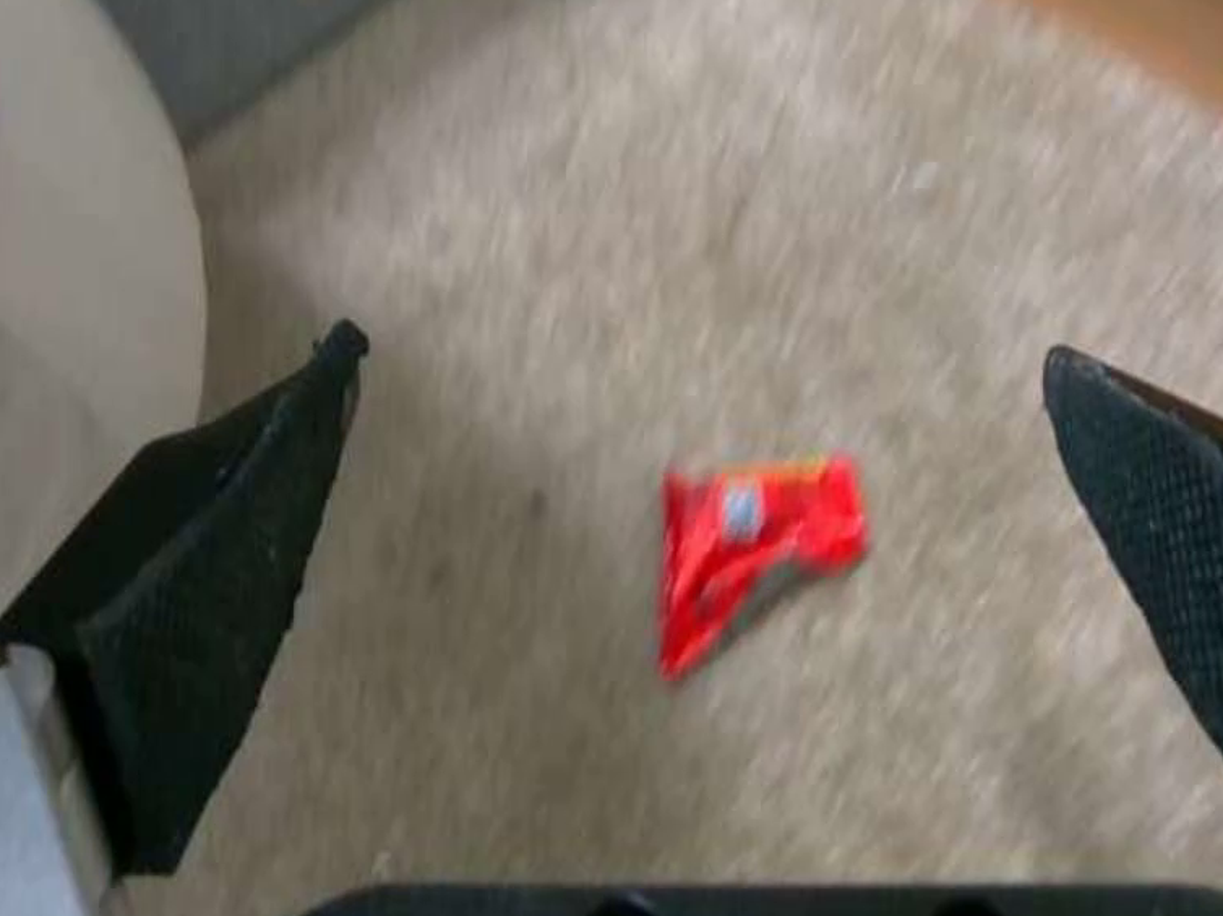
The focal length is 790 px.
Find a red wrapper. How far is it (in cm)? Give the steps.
Position in the image: (750, 548)
Edge pixels: (662, 577), (862, 555)
Size in pixels = sqrt((862 - 662)^2 + (577 - 555)^2) = 201 px
True size: about 6.7 cm
Distance = focal length * true size / size in pixels = 790 * 6.7 / 201 = 26.3 cm
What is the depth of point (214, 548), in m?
0.085
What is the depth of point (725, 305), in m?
0.321
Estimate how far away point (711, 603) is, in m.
0.253
